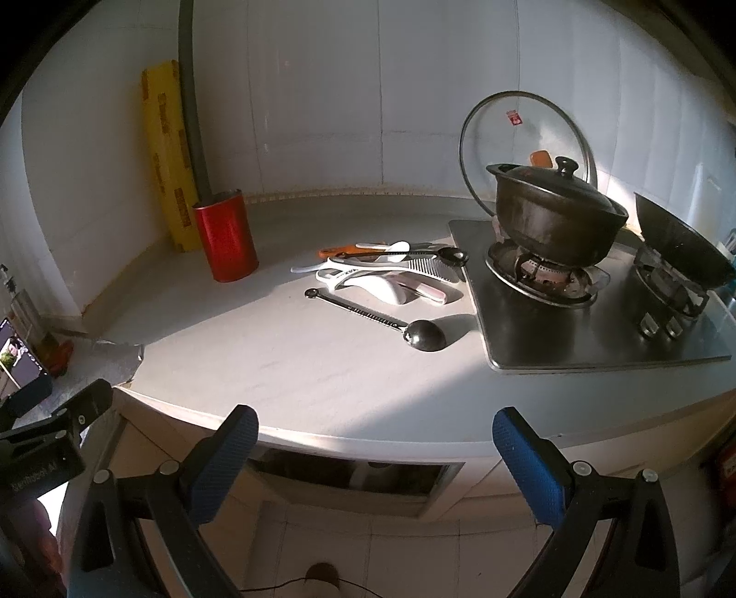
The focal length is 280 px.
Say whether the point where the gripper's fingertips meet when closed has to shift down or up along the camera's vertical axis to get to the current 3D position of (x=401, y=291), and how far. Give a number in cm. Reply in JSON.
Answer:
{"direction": "up", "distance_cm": 7.6}

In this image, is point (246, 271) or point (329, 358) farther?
point (246, 271)

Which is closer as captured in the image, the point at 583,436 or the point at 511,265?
the point at 583,436

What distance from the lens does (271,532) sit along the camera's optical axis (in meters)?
0.73

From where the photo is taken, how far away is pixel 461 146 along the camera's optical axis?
1.612ft

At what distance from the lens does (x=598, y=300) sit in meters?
0.35

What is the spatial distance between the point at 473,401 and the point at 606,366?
7.44 inches

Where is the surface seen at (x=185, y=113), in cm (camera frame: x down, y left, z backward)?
(-43.9, 39.3, -37.5)

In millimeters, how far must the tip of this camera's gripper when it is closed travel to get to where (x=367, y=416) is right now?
127

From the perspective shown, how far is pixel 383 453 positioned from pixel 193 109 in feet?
2.33

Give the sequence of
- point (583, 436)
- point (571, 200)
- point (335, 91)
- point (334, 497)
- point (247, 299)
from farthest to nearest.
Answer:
point (334, 497), point (335, 91), point (247, 299), point (571, 200), point (583, 436)

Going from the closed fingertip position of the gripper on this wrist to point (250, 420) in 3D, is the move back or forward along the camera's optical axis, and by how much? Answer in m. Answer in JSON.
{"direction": "back", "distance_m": 0.033}

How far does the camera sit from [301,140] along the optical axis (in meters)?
0.53

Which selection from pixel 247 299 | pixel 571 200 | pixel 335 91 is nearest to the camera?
pixel 571 200

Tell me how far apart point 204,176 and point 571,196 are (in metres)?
0.69

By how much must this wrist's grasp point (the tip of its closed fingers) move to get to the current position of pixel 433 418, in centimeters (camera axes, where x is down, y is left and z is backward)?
(5.0, -5.3, -11.1)

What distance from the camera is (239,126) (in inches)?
19.59

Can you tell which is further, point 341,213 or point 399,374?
point 341,213

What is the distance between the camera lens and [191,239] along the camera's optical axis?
52.9 cm

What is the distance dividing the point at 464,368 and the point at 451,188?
0.47m

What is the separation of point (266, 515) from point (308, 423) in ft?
2.79

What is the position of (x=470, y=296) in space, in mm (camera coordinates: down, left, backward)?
(-36, -133, -371)

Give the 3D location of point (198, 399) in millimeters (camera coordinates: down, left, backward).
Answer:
(83, 189, -258)

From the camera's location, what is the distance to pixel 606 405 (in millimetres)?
224

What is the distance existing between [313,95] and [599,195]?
569 mm

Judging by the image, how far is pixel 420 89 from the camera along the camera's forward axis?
0.43 m

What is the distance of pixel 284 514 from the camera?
2.586 feet
